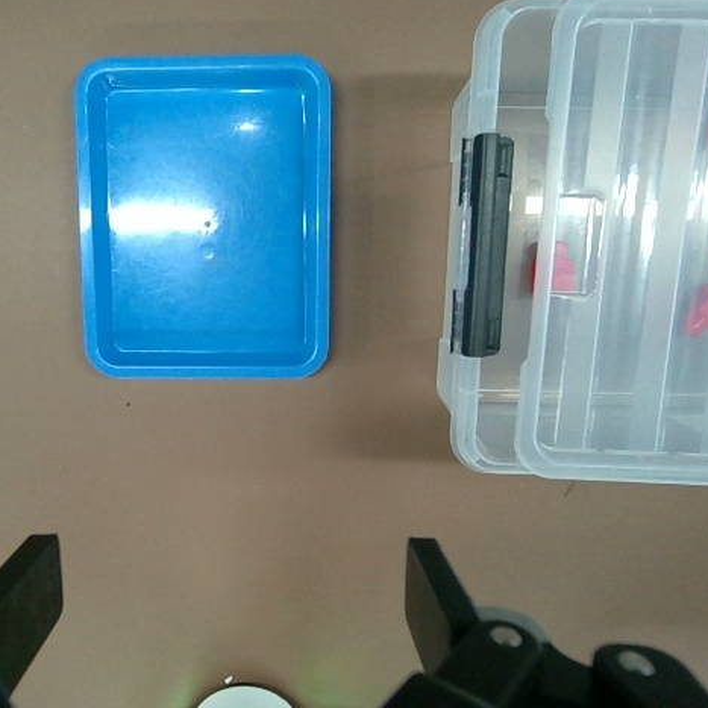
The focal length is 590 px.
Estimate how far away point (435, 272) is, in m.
0.648
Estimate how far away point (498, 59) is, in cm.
45.7
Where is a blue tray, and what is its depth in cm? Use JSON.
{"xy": [202, 153], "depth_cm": 63.3}
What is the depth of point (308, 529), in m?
0.693
